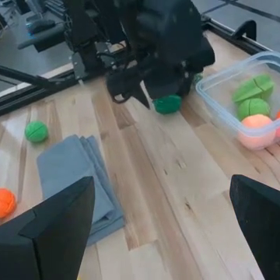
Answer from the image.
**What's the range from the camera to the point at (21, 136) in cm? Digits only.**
64.3

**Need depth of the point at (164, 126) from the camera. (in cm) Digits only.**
51.2

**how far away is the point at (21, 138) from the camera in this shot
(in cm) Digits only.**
63.7

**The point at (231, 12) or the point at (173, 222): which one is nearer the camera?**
point at (173, 222)

